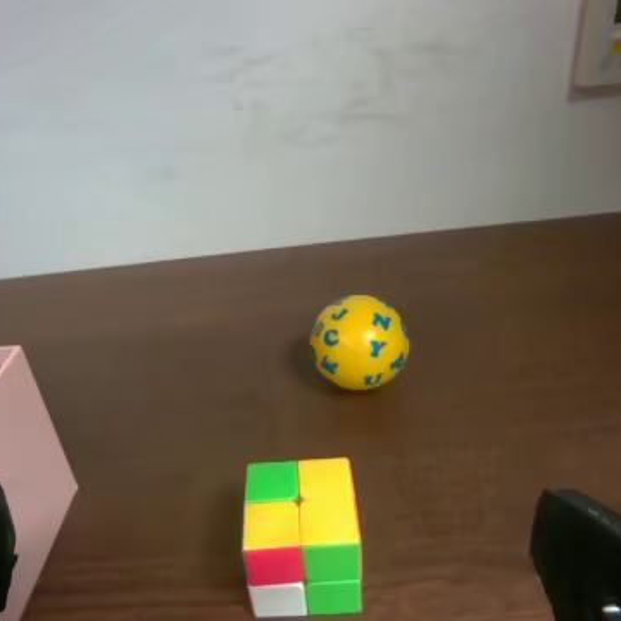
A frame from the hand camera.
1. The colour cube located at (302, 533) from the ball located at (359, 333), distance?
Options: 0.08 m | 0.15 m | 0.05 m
0.15 m
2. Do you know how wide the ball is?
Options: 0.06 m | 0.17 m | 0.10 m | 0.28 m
0.06 m
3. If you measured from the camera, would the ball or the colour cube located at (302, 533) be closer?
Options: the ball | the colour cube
the colour cube
